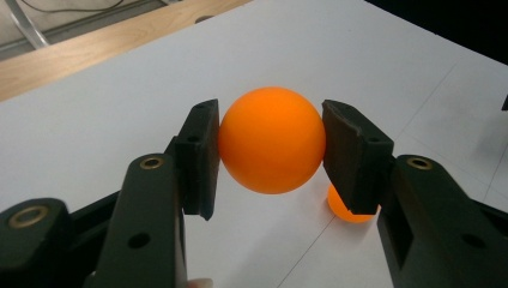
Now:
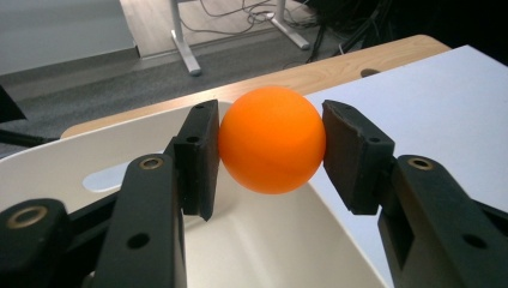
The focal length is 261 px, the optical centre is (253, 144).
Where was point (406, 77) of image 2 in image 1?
[244, 17]
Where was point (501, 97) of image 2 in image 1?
[344, 26]
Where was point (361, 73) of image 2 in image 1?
[195, 21]
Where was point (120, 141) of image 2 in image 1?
out of view
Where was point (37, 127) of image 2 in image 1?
out of view
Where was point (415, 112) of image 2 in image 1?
[250, 56]
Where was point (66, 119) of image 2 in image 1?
out of view
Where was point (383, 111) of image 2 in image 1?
[210, 61]
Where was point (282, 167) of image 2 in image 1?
moved
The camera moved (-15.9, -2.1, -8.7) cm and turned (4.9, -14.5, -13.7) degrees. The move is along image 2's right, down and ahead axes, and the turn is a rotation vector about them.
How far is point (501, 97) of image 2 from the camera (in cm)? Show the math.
Same point in image 1: (344, 26)
Lens distortion: small
Corrected for the turn = (344, 26) rotated by (-4.9, 14.5, 13.7) degrees = (449, 73)
Disparity in x = 449 - 501 = -52 px
Pixels from centre = 449 - 253 = 196 px
Depth = (focal length × move right - pixels from centre × move ahead) / disparity = (261 × (-15.9) - 196 × (-8.7)) / (-52) = (-4149.9 - (-1705.2)) / (-52) = -2444.7 / (-52) = 47.0 cm
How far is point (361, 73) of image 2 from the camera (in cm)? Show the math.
Same point in image 1: (195, 21)
Lens distortion: small
Corrected for the turn = (195, 21) rotated by (-4.9, 14.5, 13.7) degrees = (289, 46)
Disparity in x = 289 - 361 = -72 px
Pixels from centre = 289 - 253 = 36 px
Depth = (focal length × move right - pixels from centre × move ahead) / disparity = (261 × (-15.9) - 36 × (-8.7)) / (-72) = (-4149.9 - (-313.2)) / (-72) = -3836.7 / (-72) = 53.3 cm
